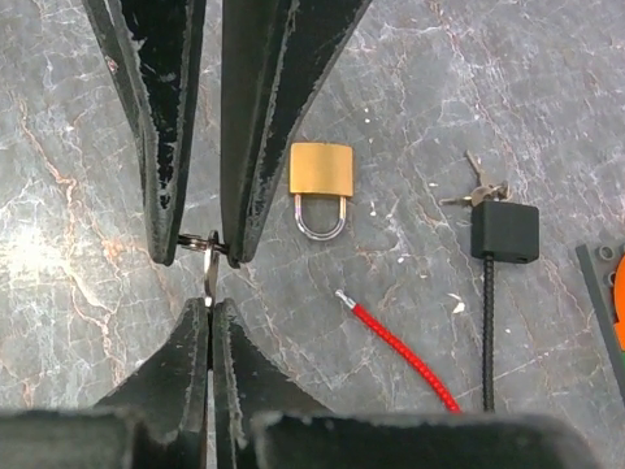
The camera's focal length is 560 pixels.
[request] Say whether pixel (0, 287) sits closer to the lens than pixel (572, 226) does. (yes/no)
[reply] yes
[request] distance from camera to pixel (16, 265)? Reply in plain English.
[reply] Estimated at 282 millimeters.
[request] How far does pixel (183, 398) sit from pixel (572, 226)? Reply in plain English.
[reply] Close to 340 millimeters.
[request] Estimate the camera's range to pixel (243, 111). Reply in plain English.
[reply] The depth is 116 millimeters.
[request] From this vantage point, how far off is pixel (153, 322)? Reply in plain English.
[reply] 291 millimeters.
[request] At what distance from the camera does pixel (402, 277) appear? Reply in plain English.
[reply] 334 millimeters, roughly.
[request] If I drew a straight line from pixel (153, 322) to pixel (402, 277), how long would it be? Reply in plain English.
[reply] Around 143 millimeters, point to point.
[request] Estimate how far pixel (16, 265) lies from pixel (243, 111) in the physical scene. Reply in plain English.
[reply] 225 millimeters
